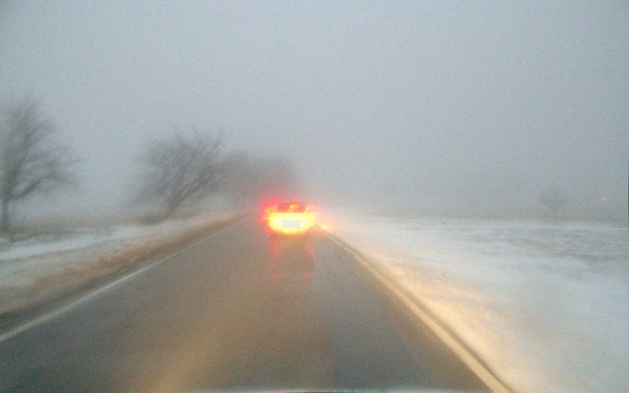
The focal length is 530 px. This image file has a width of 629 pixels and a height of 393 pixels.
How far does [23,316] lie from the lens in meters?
6.97

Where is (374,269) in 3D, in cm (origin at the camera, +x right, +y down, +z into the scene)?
(120, 157, 1143)

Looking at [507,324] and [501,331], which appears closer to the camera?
[501,331]

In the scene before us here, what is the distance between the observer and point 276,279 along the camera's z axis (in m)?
9.96

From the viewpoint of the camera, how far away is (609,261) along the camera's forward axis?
602 inches

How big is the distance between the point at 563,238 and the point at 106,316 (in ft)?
71.8

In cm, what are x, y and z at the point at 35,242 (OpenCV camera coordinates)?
(-1162, 192, 2163)

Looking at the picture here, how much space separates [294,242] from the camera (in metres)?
20.8

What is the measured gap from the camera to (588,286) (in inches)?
430

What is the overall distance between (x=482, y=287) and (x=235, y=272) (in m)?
4.91

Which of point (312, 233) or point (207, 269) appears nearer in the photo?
point (207, 269)

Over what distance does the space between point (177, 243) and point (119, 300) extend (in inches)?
422

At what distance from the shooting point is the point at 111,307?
24.2ft

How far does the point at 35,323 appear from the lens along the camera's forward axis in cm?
660

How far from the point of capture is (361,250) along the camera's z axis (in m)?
15.7

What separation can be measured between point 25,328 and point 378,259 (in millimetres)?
8357

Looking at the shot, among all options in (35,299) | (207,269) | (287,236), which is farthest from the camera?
(287,236)

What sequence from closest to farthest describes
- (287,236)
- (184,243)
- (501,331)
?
(501,331)
(184,243)
(287,236)

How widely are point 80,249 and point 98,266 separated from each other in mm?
5755

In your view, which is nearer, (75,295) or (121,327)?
(121,327)

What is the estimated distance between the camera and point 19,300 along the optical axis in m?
8.09

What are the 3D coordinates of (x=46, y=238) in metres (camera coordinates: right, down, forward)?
(-12.37, 1.94, 23.94)

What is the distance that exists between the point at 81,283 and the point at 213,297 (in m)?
3.15
